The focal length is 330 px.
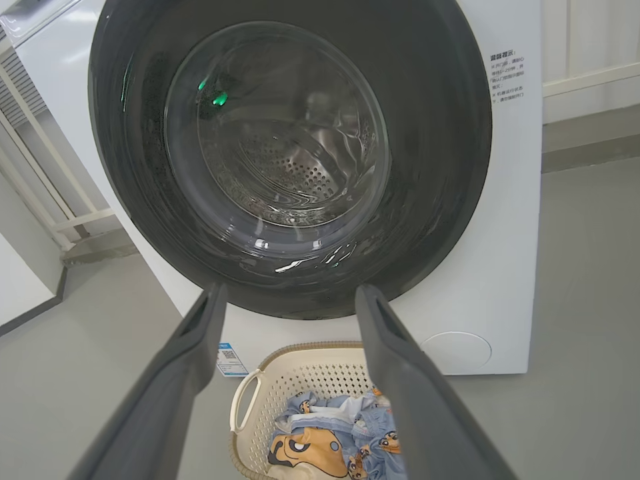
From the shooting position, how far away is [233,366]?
676 millimetres

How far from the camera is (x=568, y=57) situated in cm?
102.1

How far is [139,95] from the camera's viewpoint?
0.375 meters

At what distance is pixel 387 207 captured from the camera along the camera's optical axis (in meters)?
0.407

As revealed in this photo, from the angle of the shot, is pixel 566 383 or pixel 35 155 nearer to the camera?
pixel 566 383

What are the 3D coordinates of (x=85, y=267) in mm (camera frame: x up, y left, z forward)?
(-149, 1249, 1605)

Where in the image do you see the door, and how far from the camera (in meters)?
(441, 133), 0.332 meters

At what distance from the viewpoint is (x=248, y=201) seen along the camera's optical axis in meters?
0.487

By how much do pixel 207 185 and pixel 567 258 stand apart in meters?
0.772

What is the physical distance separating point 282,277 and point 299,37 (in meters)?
0.305

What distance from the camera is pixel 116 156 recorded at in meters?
0.414

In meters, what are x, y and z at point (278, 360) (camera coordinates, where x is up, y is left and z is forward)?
(-0.210, 0.073, 0.568)

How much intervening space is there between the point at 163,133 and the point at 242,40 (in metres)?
0.162

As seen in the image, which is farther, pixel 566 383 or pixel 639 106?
pixel 639 106

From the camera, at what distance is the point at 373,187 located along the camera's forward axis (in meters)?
0.420

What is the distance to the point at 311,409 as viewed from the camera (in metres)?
0.547

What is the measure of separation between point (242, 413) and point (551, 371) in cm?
53.2

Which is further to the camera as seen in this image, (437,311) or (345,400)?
(345,400)
